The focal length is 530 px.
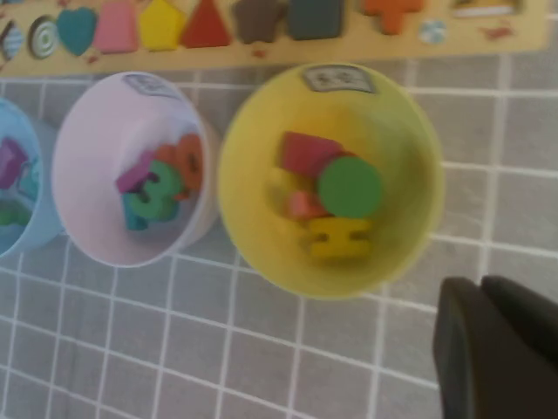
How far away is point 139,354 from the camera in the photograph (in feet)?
1.237

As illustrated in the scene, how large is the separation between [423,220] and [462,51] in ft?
0.319

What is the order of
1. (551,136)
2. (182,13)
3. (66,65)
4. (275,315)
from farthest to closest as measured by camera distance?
(66,65) > (182,13) > (275,315) > (551,136)

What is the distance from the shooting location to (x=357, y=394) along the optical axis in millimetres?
306

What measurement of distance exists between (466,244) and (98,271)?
26.1 cm

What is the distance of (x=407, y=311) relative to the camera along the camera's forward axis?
0.295 meters

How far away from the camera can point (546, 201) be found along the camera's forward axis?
0.880 ft

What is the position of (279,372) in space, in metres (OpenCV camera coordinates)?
(0.005, 0.098, 0.328)

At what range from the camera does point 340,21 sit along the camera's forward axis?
0.314 metres

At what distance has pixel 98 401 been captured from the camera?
39.2 centimetres

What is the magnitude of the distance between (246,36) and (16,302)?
28.4 centimetres

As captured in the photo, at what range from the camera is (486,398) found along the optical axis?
0.067 m

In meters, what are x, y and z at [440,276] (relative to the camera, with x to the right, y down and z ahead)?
(0.092, 0.033, 0.289)

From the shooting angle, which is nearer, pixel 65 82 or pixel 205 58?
pixel 205 58

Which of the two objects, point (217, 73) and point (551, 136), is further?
point (217, 73)

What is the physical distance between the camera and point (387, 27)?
0.983ft

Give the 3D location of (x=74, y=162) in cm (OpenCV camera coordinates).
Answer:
(-13.3, -3.6, 35.8)

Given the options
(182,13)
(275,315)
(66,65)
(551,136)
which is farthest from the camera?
(66,65)

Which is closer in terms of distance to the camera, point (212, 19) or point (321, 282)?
point (321, 282)

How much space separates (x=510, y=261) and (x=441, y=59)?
0.378 ft

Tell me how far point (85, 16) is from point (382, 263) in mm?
297

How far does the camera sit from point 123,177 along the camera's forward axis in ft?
1.208

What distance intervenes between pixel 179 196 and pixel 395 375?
0.177m
